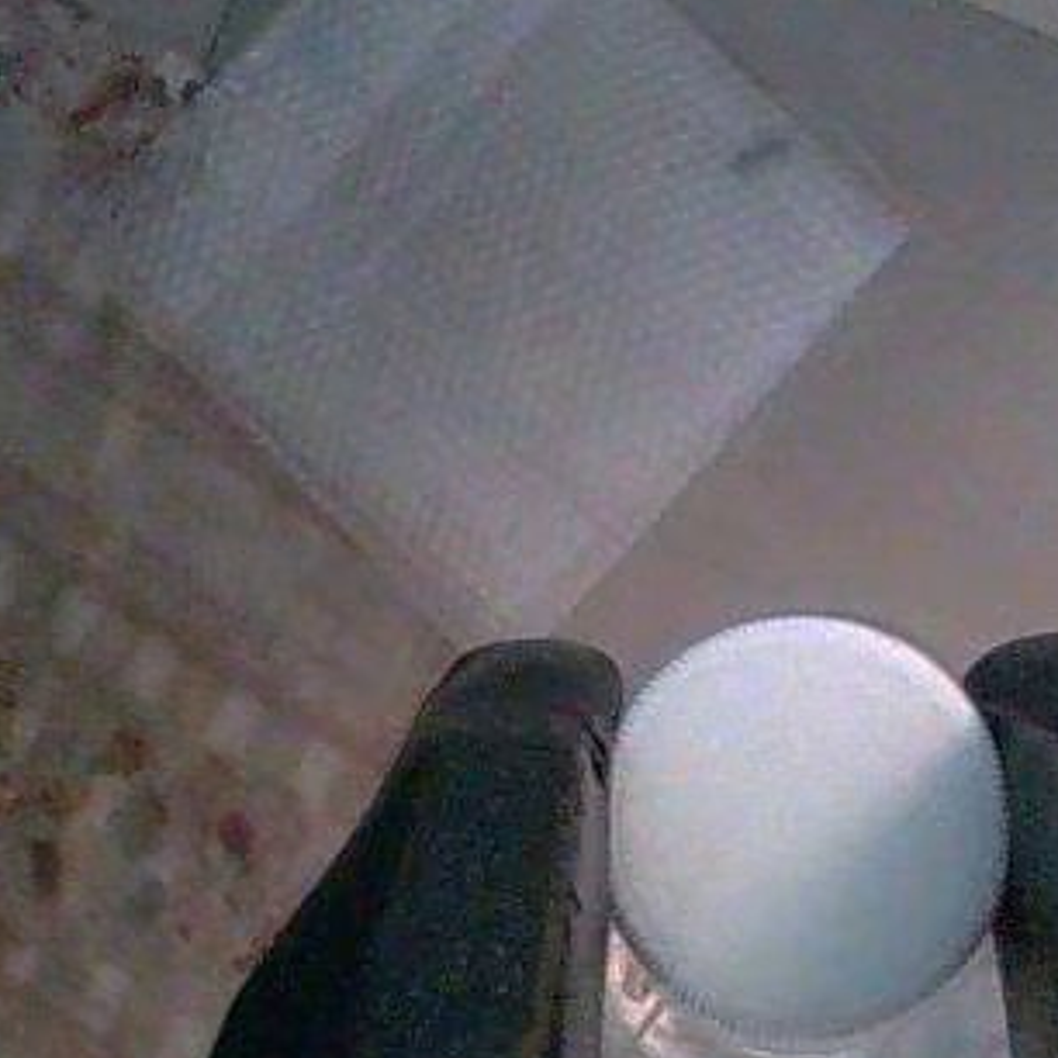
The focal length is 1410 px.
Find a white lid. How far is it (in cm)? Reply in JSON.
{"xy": [807, 779], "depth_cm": 8.7}
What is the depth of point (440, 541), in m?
0.675
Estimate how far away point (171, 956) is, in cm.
73.3
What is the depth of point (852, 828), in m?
0.087
